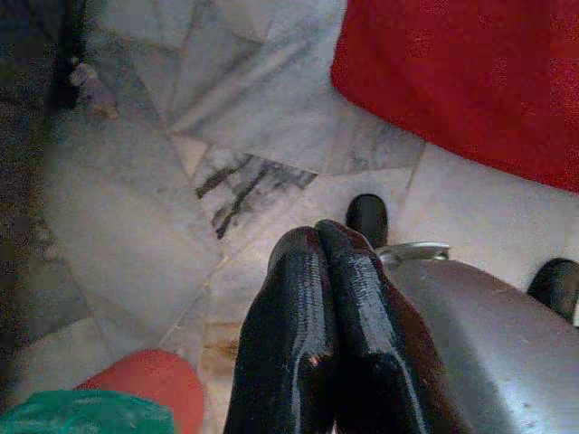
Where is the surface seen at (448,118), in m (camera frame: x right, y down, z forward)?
(0.200, -0.128, 0.475)

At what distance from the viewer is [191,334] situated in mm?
674

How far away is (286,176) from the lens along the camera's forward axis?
2.070ft

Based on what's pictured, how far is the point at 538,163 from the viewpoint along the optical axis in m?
0.495

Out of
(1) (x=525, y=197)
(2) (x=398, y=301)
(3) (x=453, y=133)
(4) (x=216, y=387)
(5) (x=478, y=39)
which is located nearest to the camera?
(2) (x=398, y=301)

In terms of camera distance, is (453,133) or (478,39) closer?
(478,39)

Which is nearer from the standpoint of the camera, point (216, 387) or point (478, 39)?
point (478, 39)

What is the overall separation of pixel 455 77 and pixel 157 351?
649mm

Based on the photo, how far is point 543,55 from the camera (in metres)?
0.341

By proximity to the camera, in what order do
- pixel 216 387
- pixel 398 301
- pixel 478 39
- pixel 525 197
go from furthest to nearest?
pixel 216 387 > pixel 525 197 > pixel 478 39 > pixel 398 301

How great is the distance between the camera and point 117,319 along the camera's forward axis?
691mm

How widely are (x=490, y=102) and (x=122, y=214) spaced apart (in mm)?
613

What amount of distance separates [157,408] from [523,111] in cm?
60.1

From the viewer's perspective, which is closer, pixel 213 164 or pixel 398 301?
pixel 398 301

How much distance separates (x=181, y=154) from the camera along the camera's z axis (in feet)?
2.141

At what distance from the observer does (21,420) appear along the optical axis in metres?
0.421

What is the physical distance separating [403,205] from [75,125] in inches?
24.07

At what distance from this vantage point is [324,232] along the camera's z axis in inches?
3.50

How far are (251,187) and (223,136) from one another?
0.102 m

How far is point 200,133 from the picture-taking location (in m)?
0.646

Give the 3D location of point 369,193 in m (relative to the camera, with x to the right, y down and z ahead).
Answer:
(0.126, -0.041, 0.617)

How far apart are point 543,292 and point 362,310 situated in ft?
2.163

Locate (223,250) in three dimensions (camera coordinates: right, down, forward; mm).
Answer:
(-125, 58, 654)
